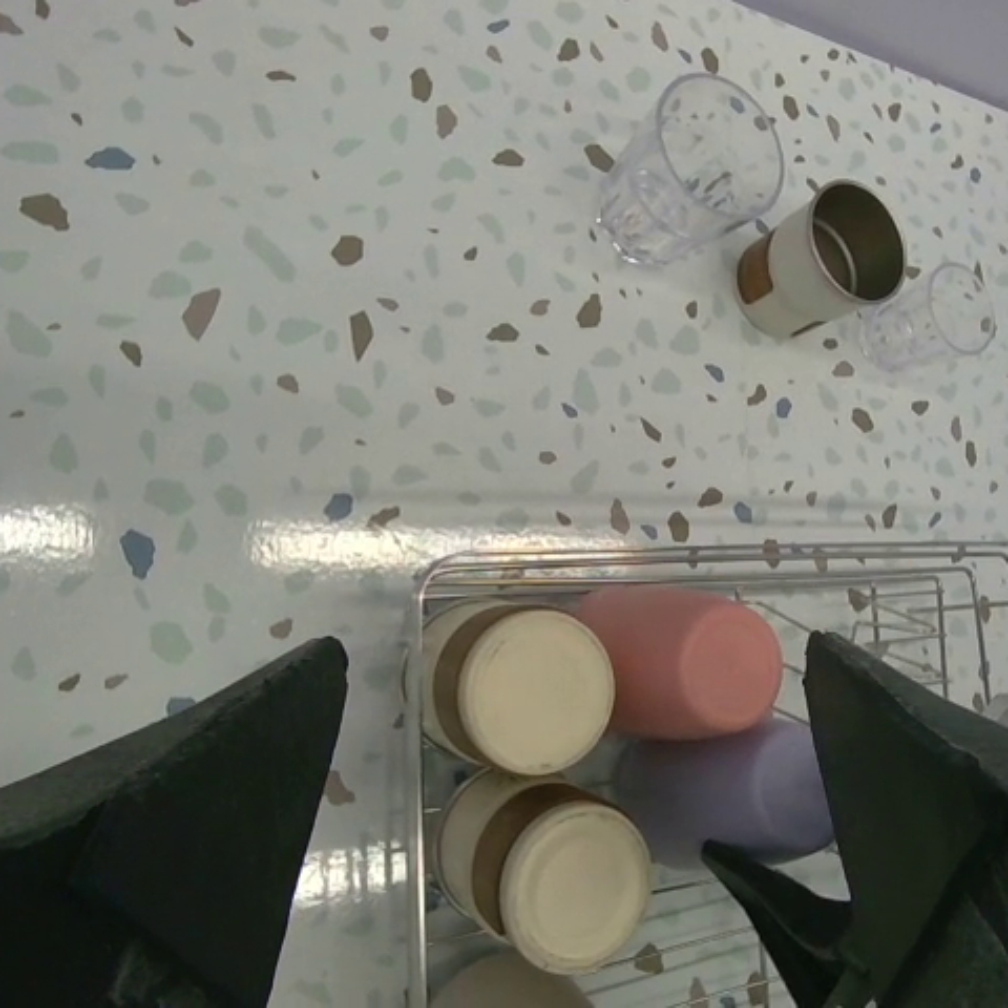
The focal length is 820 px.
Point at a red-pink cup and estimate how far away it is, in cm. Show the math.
Position in the image: (696, 656)
Endpoints: (678, 589), (678, 738)
Span in the image = 738 − 589 = 149 px
Physical span ≈ 6.4 cm
Depth = focal length × physical span ÷ span in the image = 820 × 6.4 ÷ 149 = 35.2 cm
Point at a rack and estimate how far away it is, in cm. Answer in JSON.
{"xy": [979, 620], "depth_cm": 60.8}
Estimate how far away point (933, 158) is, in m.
0.660
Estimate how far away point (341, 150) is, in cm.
42.9
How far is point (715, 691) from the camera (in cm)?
33.3
